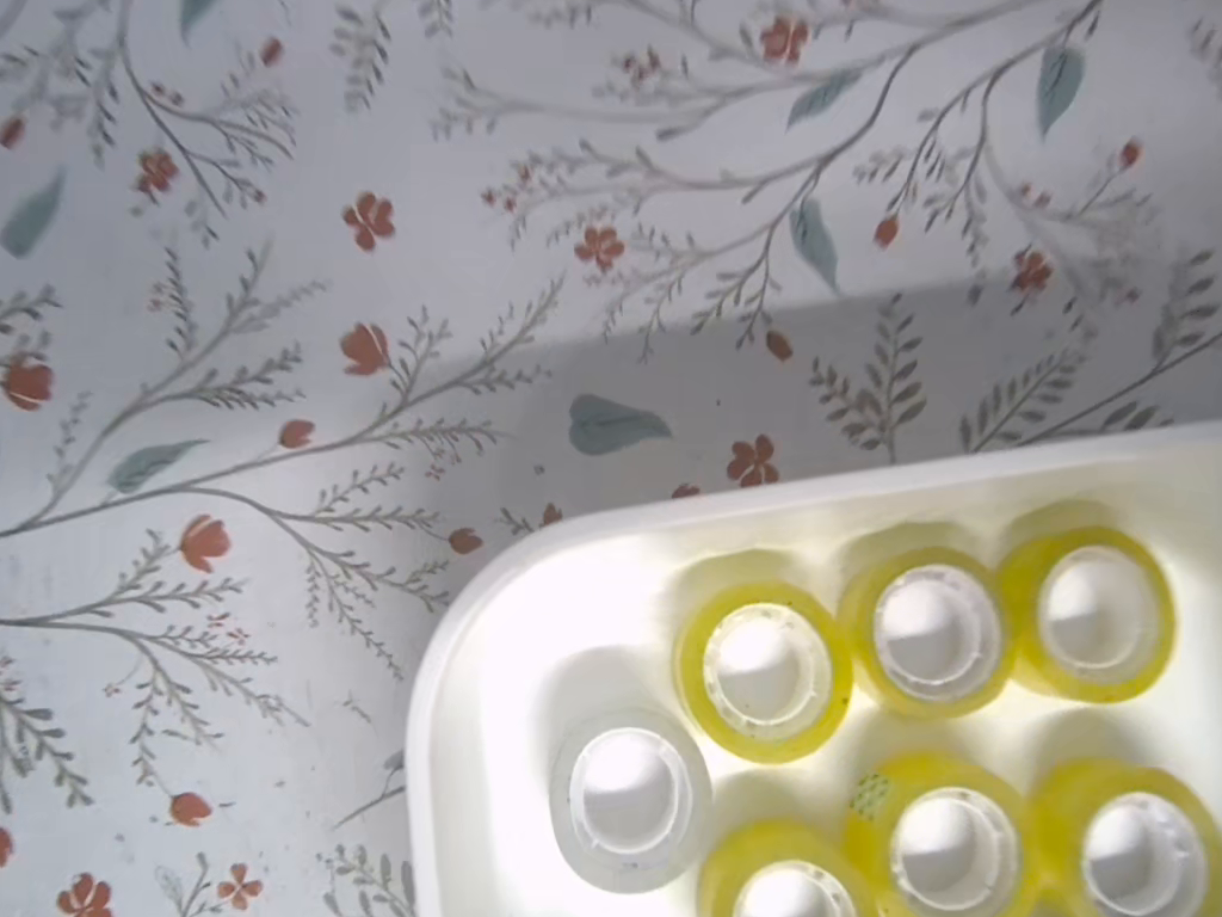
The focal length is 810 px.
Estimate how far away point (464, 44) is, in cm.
26.6
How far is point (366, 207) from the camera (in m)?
0.261
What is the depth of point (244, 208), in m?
0.260
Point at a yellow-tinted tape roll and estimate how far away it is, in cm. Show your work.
Location: (909, 777)
Edges: (856, 866), (1029, 842)
Apparent size = √((1029 - 856)² + (866 - 842)²) = 175 px
True size ≈ 4.9 cm
Distance = focal length × true size / apparent size = 810 × 4.9 / 175 = 22.7 cm
